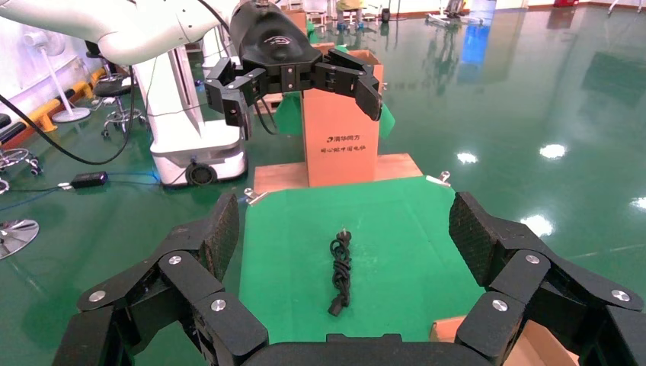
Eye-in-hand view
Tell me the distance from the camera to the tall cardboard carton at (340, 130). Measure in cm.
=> roughly 87.6 centimeters
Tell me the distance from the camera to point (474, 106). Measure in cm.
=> roughly 146.6 centimeters
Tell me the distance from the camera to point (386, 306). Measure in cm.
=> roughly 63.2 centimeters
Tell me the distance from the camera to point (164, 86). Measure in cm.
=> roughly 89.5 centimeters
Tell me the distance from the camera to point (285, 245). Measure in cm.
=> roughly 76.9 centimeters
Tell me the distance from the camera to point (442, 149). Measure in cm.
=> roughly 116.3 centimeters
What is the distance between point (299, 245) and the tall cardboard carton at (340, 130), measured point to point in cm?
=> roughly 32.0 centimeters
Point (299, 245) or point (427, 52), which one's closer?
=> point (299, 245)
